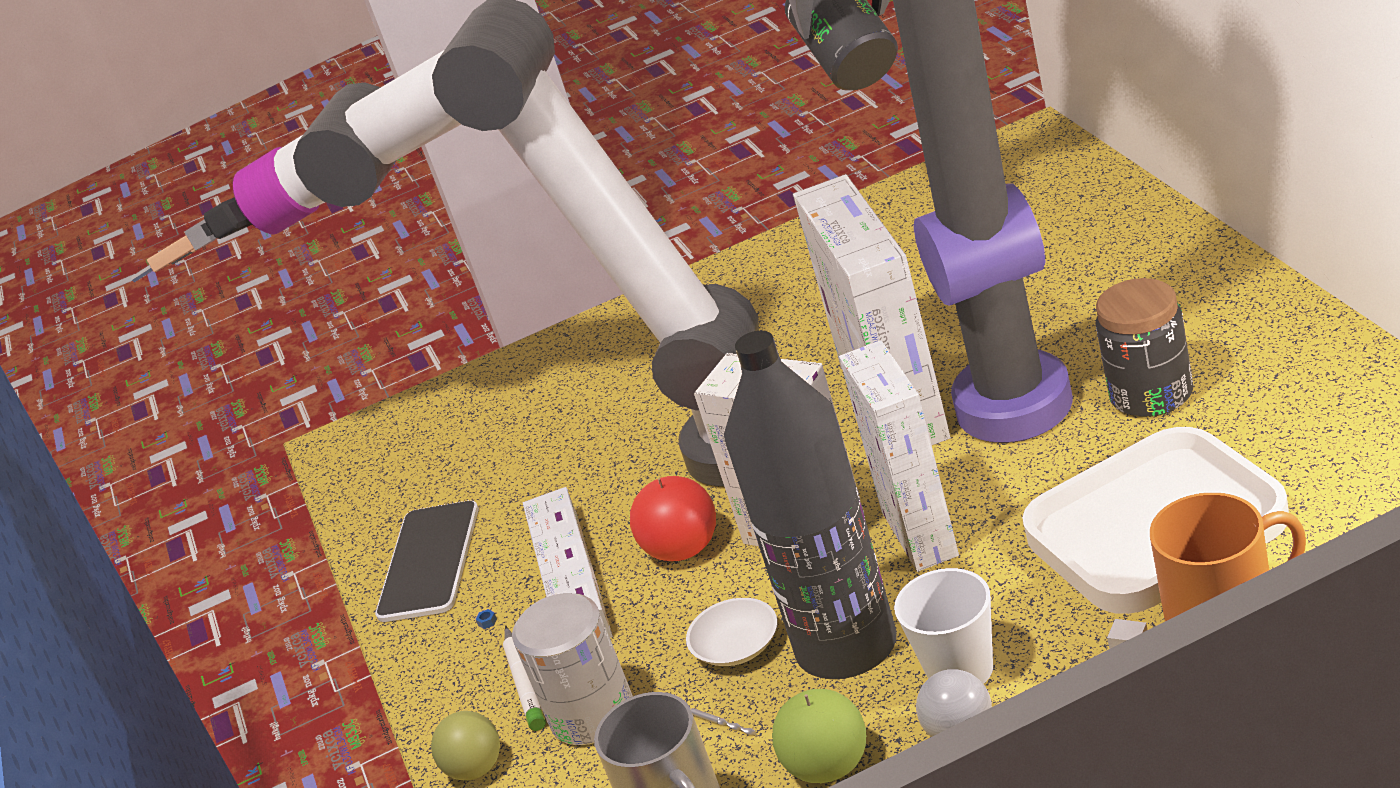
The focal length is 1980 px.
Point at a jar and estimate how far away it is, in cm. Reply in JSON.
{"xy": [1143, 347], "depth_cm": 174.6}
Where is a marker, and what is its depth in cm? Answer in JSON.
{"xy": [523, 685], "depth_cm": 170.3}
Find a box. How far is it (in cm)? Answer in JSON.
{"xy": [562, 548], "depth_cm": 181.2}
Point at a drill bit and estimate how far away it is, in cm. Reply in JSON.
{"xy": [722, 721], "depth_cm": 161.7}
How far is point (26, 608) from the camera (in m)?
1.607
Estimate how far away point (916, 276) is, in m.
2.092
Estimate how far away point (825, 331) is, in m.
2.053
